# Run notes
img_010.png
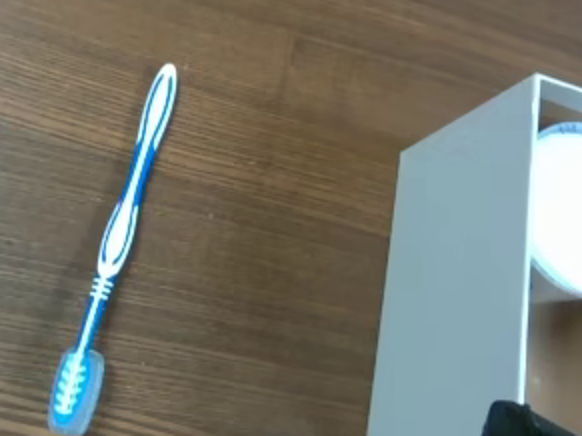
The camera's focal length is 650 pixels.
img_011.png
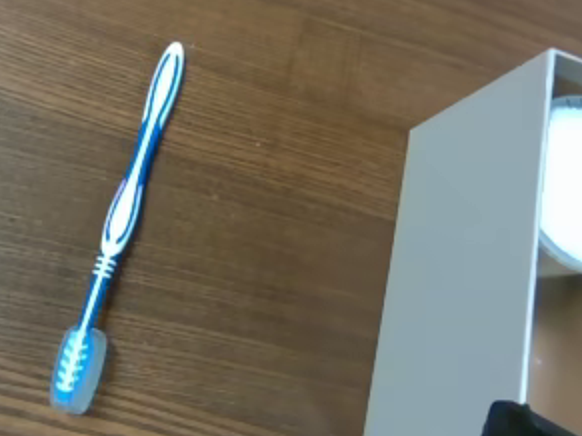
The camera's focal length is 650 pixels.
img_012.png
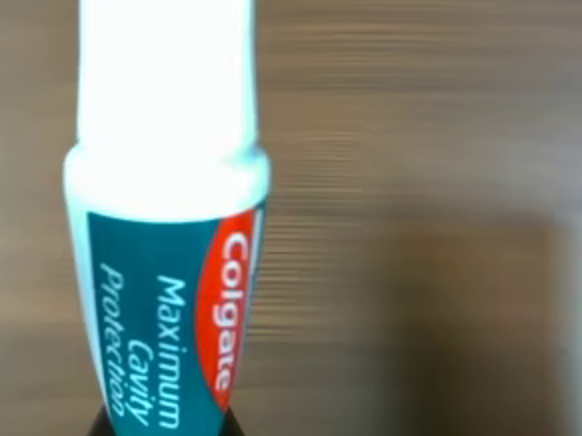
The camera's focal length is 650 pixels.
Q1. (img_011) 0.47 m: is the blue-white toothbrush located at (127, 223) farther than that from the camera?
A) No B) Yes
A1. A

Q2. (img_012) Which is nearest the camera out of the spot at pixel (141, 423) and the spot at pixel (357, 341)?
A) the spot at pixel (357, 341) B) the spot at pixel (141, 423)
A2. B

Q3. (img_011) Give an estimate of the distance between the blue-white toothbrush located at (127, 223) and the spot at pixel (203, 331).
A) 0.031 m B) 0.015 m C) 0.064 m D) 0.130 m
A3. C

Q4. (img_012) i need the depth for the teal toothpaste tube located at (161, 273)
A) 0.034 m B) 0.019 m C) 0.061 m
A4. C

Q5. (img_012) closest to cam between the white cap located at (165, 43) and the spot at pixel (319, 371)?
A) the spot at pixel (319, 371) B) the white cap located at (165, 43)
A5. B

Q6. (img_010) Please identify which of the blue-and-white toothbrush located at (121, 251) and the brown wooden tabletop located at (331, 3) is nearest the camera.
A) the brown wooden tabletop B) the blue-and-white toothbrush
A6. B

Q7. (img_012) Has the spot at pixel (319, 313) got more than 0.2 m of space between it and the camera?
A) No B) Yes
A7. B

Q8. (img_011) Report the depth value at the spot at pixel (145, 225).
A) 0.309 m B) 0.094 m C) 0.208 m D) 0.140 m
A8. A

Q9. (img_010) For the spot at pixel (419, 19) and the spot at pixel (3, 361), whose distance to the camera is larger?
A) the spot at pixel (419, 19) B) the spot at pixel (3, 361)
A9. A

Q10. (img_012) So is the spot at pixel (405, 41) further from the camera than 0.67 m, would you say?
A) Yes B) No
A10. B

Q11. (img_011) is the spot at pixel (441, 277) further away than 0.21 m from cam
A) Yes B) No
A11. A

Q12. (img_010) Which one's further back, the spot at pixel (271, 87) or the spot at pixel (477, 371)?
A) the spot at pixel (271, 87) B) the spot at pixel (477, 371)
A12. A

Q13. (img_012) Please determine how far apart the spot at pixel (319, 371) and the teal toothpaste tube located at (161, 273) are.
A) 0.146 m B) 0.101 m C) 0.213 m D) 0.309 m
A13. C

